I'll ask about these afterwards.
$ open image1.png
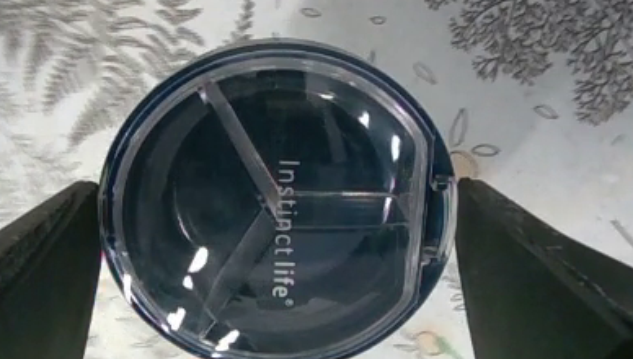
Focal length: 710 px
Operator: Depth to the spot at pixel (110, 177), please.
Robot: Approx. 14 cm
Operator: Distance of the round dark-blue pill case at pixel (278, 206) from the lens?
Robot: Approx. 14 cm
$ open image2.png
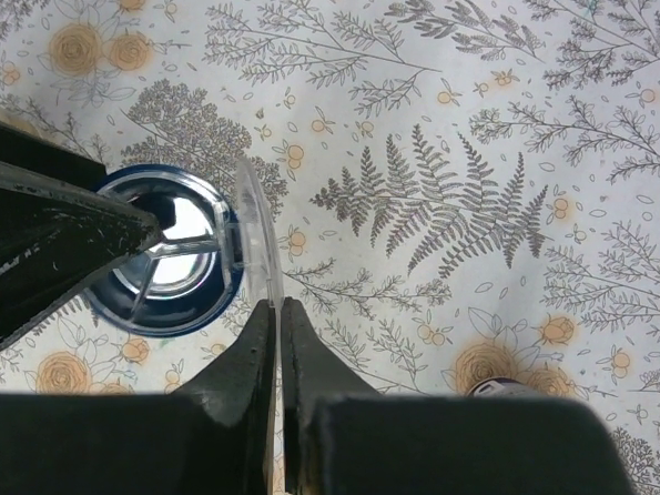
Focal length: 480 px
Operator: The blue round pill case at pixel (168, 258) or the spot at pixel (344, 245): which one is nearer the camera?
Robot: The blue round pill case at pixel (168, 258)
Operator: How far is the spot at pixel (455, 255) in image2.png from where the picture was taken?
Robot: Approx. 33 cm
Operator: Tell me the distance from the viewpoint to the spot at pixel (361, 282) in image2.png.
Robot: Approx. 33 cm
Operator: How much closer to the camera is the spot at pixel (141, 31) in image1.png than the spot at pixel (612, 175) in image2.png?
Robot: 10 cm
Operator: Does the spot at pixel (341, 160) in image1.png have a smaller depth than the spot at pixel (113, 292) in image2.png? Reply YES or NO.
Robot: YES
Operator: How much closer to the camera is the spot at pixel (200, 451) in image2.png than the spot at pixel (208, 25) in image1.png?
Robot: 19 cm
